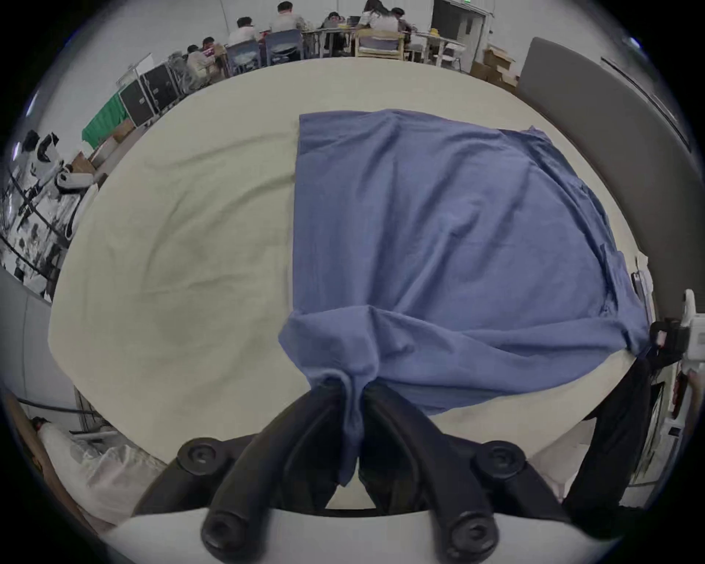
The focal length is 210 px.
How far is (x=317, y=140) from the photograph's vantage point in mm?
247

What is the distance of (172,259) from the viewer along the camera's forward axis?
17.9cm

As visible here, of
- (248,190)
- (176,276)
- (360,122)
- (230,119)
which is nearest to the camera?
(176,276)

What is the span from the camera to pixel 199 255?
0.186 metres

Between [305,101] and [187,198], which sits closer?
[187,198]

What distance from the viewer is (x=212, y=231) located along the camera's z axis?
0.193 meters

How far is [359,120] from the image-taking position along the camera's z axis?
0.266 metres

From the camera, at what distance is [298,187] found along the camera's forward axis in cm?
22.0

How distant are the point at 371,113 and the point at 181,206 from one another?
330 millimetres

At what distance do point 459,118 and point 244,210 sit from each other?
17.59 inches

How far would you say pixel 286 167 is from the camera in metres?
0.225

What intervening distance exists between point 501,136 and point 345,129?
1.004 feet

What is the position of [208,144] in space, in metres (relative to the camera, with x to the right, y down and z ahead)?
(-0.268, -0.257, 0.271)

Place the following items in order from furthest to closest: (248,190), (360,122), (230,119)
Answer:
(230,119), (360,122), (248,190)

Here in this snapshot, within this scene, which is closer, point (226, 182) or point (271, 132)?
point (226, 182)

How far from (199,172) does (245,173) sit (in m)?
0.101

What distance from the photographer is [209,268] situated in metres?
0.186

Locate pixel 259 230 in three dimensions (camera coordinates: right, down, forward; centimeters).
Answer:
(-9.6, -5.5, 19.8)

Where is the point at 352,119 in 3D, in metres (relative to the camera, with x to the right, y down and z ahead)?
(-0.001, -0.263, 0.268)

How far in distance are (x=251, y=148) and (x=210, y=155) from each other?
3.29 inches

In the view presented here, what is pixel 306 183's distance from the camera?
223 millimetres

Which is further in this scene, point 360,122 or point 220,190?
point 360,122

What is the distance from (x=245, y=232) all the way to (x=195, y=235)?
6.7cm
